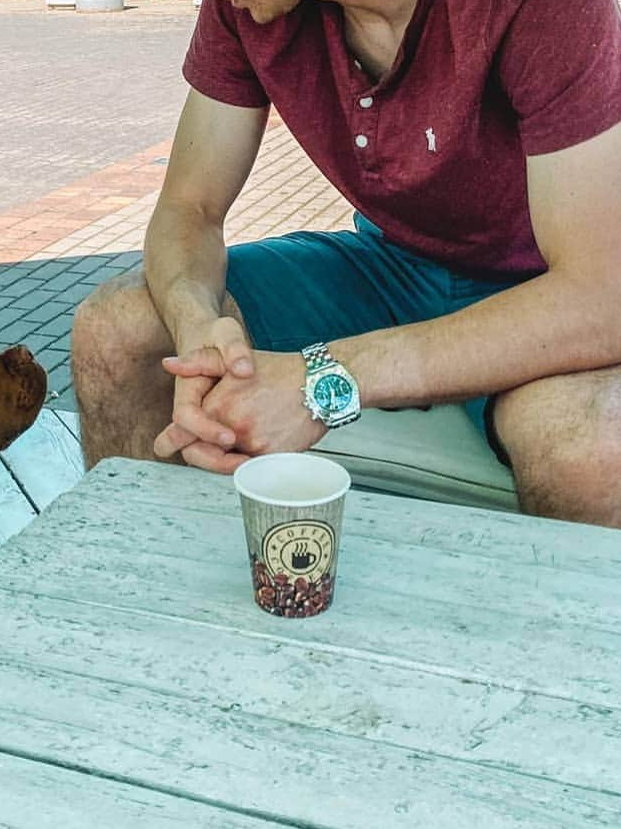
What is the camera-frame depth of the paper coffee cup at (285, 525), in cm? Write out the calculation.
Edges: (292, 453), (292, 618)
Physical size across the line of sight ≈ 19.3 cm
Size in pixels = 618 − 453 = 165 px
Focal length ≈ 1290 px
Distance from the camera = focal length × physical size ÷ size in pixels = 1290 × 19.3 ÷ 165 = 150.9 cm
